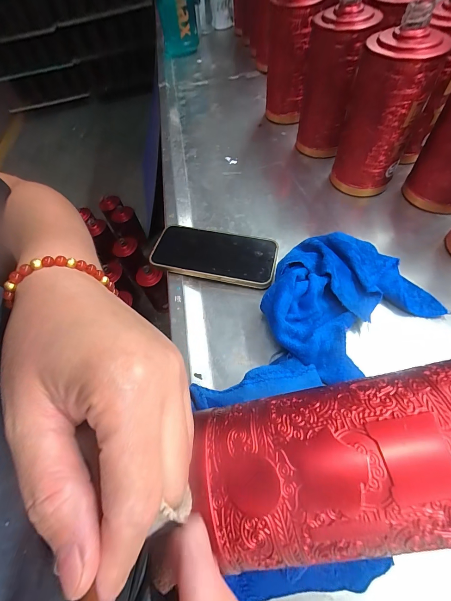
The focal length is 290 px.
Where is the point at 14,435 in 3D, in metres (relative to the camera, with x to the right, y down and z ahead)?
(-0.080, 0.050, 0.110)

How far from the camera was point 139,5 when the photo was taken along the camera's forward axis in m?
1.333

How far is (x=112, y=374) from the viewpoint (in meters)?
0.105

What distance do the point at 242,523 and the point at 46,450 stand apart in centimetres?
10.0

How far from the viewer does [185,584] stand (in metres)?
0.102

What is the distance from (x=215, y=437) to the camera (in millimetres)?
170

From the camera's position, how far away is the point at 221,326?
33.1 centimetres

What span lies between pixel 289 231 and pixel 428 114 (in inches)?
10.21

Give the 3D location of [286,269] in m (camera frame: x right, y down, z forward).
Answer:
(0.068, -0.036, 0.326)

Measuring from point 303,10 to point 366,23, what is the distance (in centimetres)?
15.0

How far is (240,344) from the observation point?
1.056ft

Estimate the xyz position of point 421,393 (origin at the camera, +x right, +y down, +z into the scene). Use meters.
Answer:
(0.100, 0.047, 0.155)

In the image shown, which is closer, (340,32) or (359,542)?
(359,542)

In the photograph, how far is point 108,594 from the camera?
10.2 centimetres

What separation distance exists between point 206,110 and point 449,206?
0.491m

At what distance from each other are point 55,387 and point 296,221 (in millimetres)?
380

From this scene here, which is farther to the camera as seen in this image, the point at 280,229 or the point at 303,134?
the point at 303,134

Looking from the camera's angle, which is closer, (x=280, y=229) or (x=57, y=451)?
(x=57, y=451)

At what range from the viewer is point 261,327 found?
0.332m

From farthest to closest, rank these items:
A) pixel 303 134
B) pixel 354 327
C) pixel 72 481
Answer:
pixel 303 134 → pixel 354 327 → pixel 72 481

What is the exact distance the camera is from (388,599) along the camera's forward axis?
0.228 metres

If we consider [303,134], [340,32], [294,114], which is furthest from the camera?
[294,114]

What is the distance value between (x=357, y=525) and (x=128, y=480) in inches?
4.32
